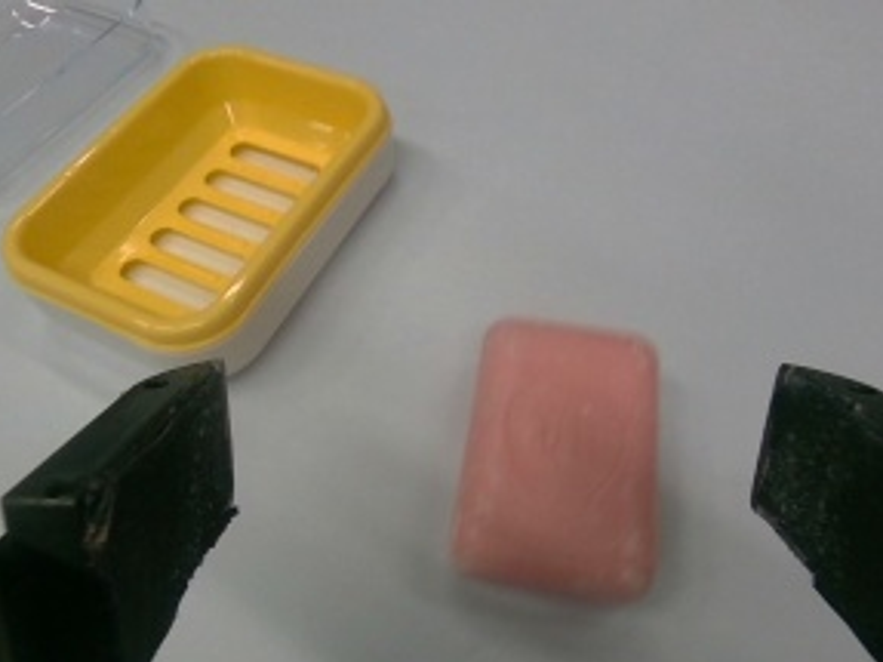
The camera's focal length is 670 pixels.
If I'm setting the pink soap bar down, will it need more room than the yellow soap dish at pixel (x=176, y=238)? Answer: no
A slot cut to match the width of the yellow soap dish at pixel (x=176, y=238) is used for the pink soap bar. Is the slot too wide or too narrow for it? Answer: too wide
